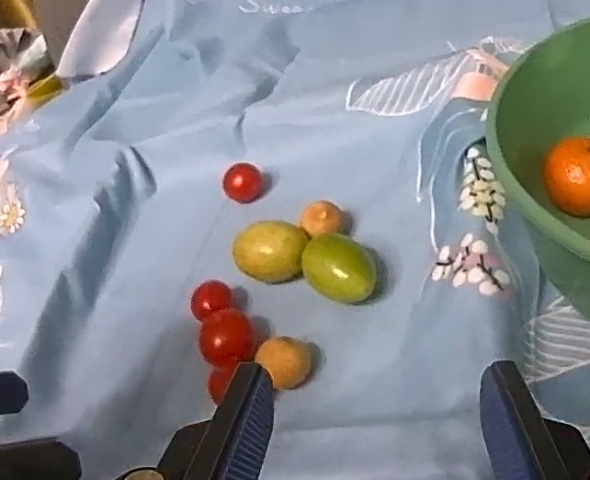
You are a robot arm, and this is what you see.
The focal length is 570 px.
Q: Along the viewing direction, how far away is the point at 539,17?
A: It's 40.5 cm away.
Q: What is the distance between the camera and the point at 507,146?
A: Maybe 23.8 cm.
Q: Please tell me whether the point at 170,46 or the point at 289,395 is farther from the camera.
A: My answer is the point at 170,46.
Q: What's the depth to the point at 375,30?
A: Close to 50.1 cm.
Q: What's the depth of the point at 334,19 in this frame?
A: About 55.3 cm from the camera.
Q: Please give distance of the point at 539,17 from the point at 334,19.
A: Approximately 22.2 cm.
Q: For this image, is the point at 538,190 less than 10 cm away from the camera? (yes/no)
A: no
